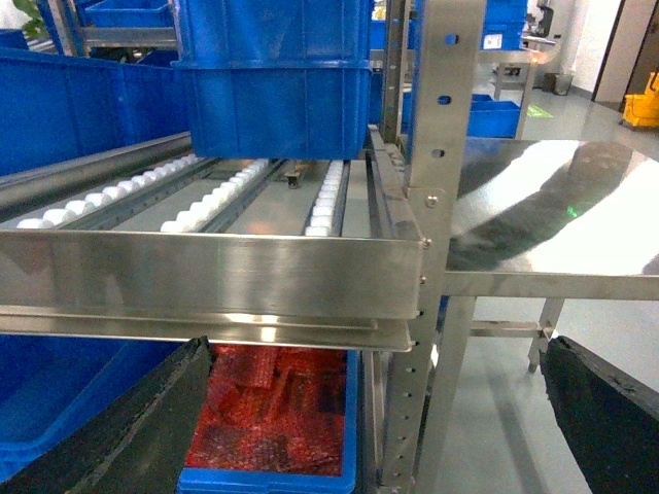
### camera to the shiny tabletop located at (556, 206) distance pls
Approximately 690mm

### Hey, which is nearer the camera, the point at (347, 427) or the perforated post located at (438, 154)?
The perforated post located at (438, 154)

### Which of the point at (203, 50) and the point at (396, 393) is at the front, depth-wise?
The point at (396, 393)

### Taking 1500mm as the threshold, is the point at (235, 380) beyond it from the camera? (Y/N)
N

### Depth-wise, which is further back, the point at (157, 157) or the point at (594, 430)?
The point at (157, 157)

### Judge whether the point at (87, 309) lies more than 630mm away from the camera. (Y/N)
N

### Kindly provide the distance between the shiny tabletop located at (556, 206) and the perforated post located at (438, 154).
Approximately 392mm

